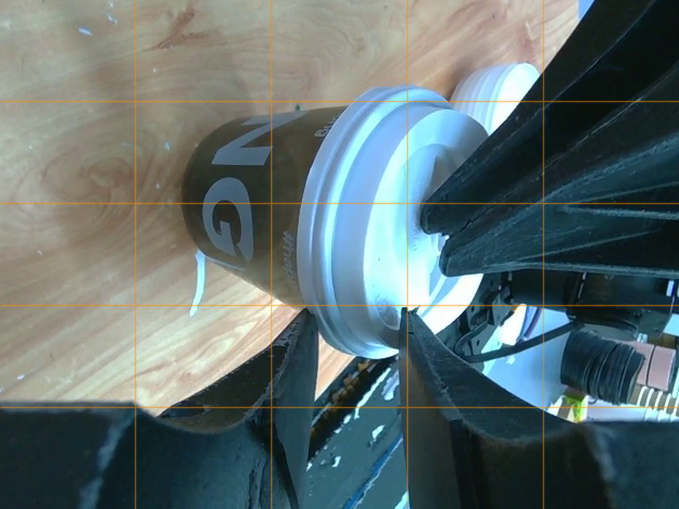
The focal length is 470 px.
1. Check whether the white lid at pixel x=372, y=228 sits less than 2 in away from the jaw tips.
Yes
